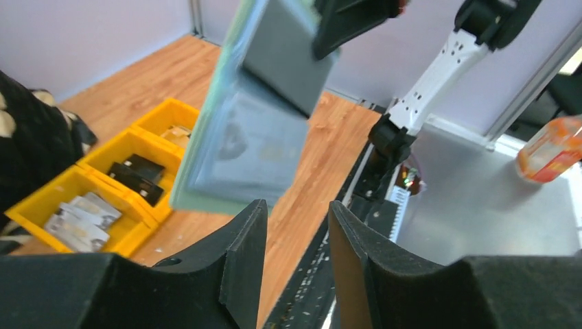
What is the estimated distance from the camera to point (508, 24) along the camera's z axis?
17.96 inches

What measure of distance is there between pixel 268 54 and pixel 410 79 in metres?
0.77

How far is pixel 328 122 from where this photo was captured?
80.1 centimetres

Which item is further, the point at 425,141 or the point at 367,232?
the point at 425,141

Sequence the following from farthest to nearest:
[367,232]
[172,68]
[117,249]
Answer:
1. [172,68]
2. [117,249]
3. [367,232]

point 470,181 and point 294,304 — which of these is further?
point 470,181

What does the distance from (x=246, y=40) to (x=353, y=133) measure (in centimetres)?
63.8

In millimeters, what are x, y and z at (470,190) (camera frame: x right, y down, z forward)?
(418, 56, 706)

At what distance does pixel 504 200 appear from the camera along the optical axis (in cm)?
70.0

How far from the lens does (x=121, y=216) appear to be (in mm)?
548

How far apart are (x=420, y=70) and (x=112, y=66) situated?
0.86 m

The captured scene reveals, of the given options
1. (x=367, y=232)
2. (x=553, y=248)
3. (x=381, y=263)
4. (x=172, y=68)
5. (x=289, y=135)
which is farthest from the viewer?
(x=172, y=68)

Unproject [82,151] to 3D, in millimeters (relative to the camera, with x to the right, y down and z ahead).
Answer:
(-447, -33, 613)

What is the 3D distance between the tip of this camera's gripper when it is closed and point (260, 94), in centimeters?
8.3

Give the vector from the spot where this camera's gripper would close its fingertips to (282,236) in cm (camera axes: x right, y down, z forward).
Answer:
(-2.6, 11.5, 42.1)

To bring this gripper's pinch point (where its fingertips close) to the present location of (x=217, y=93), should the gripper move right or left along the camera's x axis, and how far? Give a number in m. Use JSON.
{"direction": "left", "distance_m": 0.045}

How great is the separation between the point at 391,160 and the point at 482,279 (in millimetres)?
612

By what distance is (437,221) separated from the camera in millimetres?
638

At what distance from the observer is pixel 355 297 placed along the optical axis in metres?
0.07

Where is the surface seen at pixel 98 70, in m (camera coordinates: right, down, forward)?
(-0.532, -0.260, 0.789)

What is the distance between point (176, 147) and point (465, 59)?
0.54 metres

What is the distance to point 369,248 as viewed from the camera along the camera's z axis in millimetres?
86

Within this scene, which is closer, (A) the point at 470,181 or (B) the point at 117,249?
(B) the point at 117,249

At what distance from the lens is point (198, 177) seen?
172 millimetres

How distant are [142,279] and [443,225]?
27.18 inches

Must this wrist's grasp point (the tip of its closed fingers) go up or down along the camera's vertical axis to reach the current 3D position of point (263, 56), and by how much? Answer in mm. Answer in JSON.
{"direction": "up", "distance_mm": 88}

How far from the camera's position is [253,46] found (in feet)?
0.58
